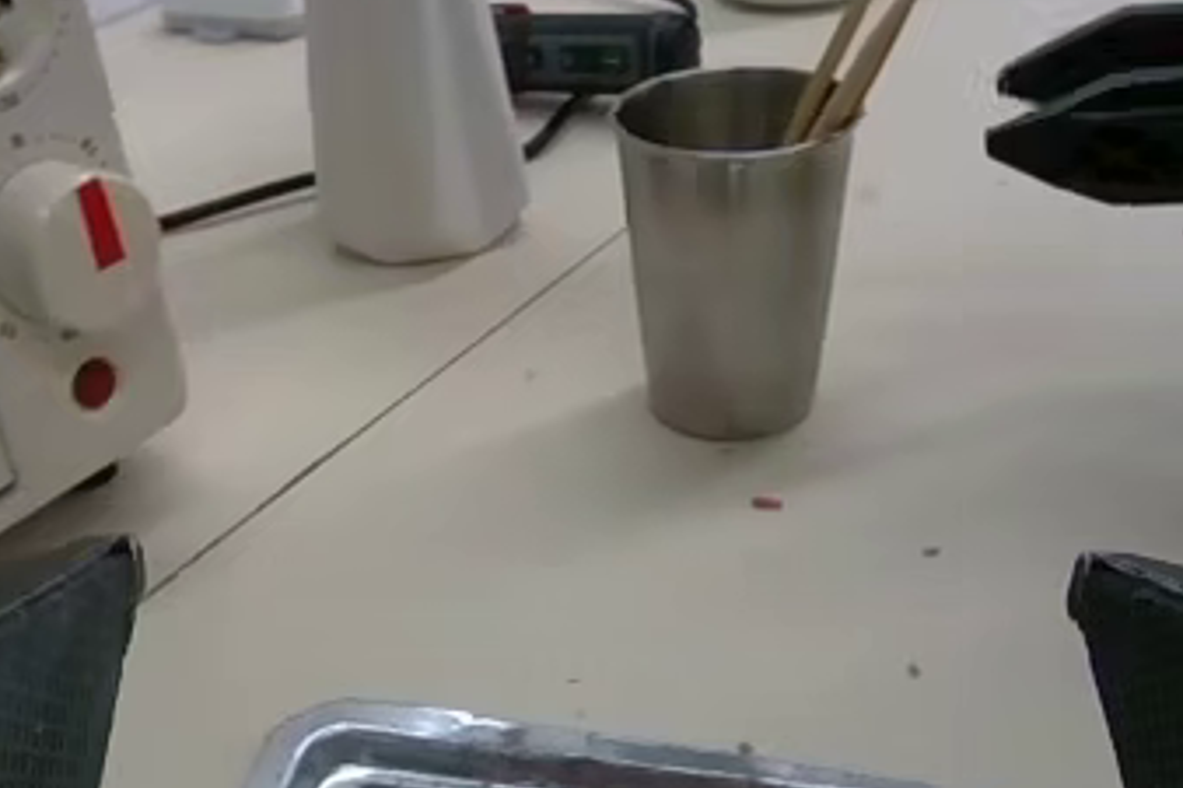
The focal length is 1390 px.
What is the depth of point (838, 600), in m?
0.323
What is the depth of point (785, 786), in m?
0.263
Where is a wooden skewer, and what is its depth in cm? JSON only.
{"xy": [799, 117], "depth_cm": 36.6}
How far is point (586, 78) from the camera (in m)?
0.607
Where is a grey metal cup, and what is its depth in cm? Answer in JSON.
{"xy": [729, 208], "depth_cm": 34.7}
